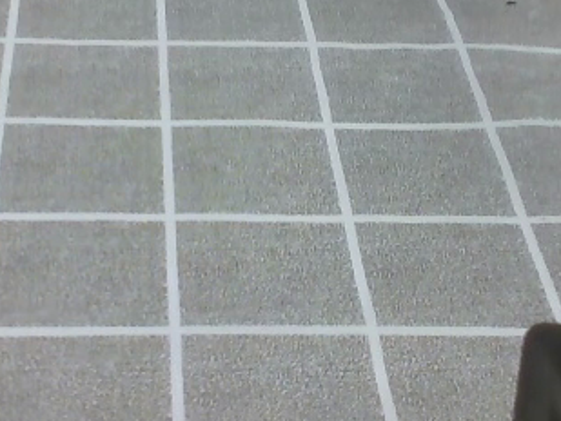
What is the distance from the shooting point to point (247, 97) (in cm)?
33.6

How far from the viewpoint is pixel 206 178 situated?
12.12 inches

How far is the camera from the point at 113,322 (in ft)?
0.88

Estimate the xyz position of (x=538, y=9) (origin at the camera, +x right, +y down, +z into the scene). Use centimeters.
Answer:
(8.8, -6.9, 38.7)

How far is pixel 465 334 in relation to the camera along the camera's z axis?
0.913ft

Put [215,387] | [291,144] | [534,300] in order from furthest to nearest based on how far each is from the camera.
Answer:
[291,144], [534,300], [215,387]

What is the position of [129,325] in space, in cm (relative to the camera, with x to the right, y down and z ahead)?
(-3.7, 2.8, 26.7)

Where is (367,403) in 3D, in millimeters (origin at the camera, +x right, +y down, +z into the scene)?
(20, 45, 260)

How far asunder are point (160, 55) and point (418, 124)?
0.08 meters

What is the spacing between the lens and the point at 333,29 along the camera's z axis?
366mm

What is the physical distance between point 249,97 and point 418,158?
5.4cm

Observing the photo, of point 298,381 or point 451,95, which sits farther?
point 451,95

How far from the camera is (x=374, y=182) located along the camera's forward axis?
0.32 meters

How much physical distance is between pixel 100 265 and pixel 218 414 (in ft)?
0.17

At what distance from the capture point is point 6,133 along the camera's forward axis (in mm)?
312

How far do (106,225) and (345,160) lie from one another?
0.242 feet

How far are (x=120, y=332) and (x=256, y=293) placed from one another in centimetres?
3.7

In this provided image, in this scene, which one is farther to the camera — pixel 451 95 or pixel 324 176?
pixel 451 95

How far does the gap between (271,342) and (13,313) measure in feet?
0.21

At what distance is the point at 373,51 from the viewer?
360 millimetres

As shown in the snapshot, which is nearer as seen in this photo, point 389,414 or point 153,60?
point 389,414

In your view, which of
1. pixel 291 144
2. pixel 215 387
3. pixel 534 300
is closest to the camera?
pixel 215 387

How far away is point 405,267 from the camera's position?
0.29 metres
